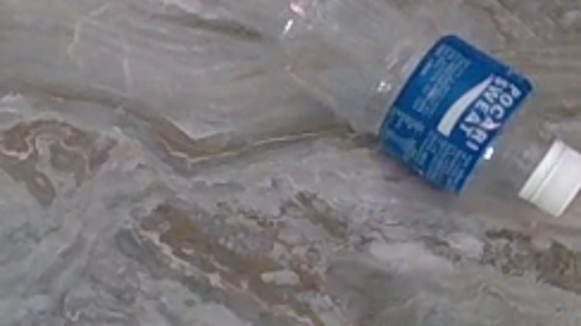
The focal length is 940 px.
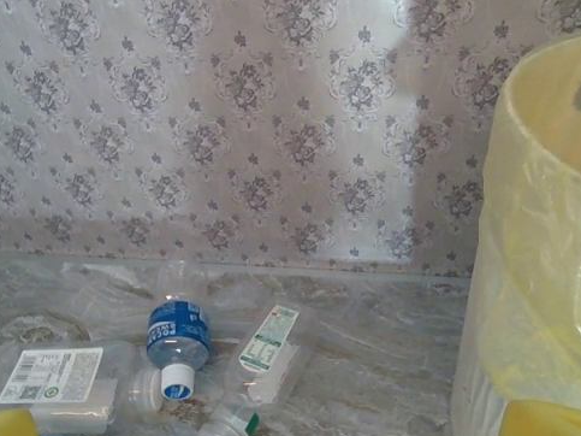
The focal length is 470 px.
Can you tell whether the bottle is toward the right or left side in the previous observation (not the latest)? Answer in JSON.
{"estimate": "right"}

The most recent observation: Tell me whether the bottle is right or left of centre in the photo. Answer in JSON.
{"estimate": "left"}

